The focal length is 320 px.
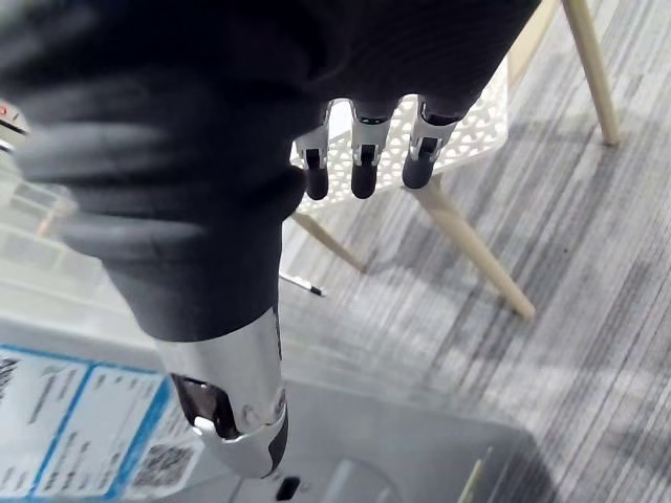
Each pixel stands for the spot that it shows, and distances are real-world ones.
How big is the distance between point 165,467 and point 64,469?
4.2 centimetres

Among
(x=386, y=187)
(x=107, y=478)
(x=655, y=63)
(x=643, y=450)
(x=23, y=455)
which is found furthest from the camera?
(x=655, y=63)

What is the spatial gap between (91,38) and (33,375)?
0.14 m

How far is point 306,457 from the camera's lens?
8.41 inches

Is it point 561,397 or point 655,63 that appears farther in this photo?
point 655,63

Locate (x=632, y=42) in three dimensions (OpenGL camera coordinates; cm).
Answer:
(59.0, 42.5, -59.5)

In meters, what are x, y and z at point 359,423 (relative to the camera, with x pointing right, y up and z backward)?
(0.025, -0.120, -0.238)

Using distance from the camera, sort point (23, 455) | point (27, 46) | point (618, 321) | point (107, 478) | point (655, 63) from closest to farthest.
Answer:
point (27, 46) → point (23, 455) → point (107, 478) → point (618, 321) → point (655, 63)

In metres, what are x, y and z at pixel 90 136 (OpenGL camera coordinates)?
(-0.030, 0.016, -0.041)

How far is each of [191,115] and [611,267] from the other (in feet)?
2.12

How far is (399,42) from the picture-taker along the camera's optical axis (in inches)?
2.19

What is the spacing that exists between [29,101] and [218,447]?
67 millimetres

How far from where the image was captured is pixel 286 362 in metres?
0.24

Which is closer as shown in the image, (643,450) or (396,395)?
(396,395)

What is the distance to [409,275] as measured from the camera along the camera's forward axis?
2.462 feet

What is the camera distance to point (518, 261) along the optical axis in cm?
59.2

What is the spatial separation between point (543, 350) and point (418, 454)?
0.34m

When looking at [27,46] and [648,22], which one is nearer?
[27,46]

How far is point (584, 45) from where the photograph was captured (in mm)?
421

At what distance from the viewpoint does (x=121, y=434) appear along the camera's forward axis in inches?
5.45

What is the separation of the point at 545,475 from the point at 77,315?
0.60 metres

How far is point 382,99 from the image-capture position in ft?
0.24

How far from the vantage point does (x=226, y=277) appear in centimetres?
5.1
